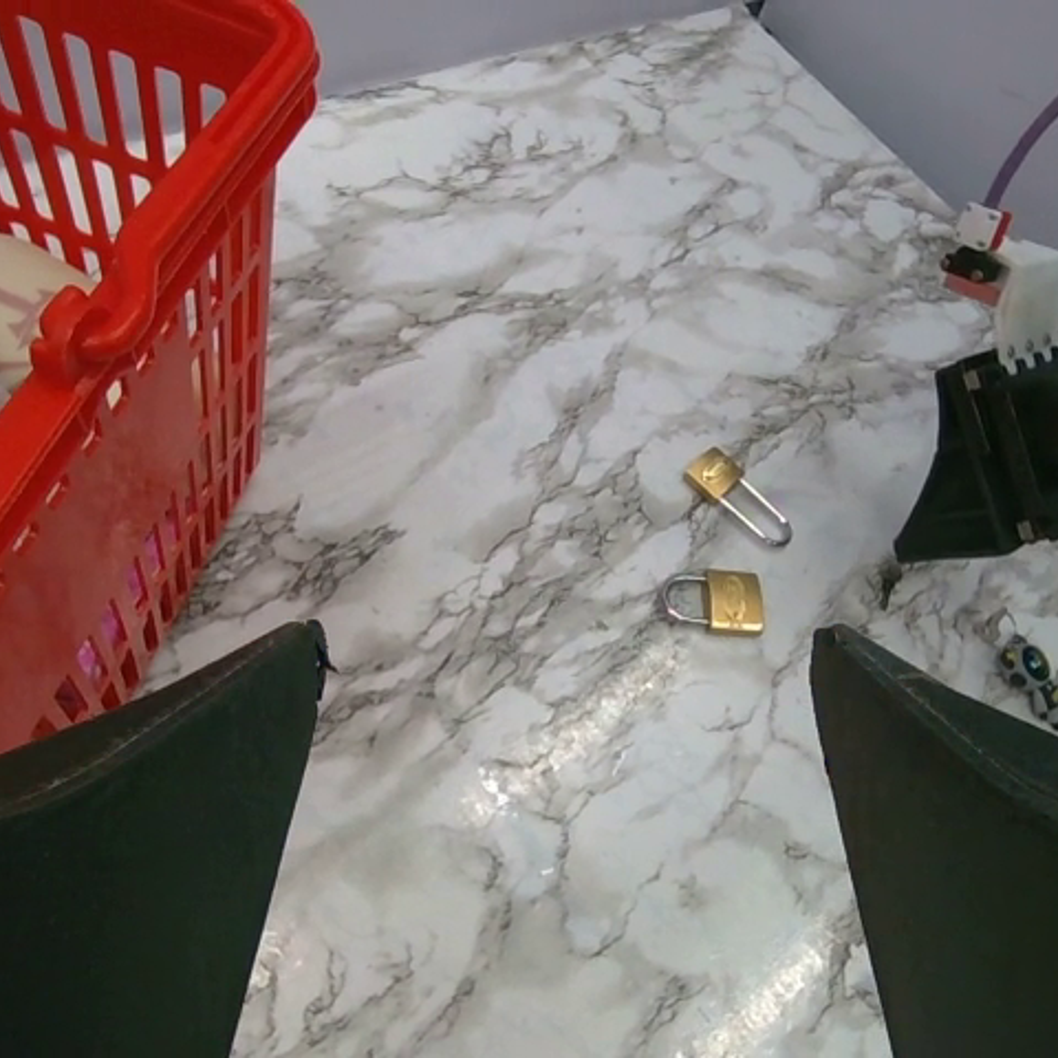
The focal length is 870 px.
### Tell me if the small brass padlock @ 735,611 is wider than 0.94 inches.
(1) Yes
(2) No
1

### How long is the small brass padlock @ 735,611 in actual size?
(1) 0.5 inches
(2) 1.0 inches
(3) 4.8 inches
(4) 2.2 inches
4

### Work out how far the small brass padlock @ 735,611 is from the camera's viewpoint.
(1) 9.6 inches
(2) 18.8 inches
2

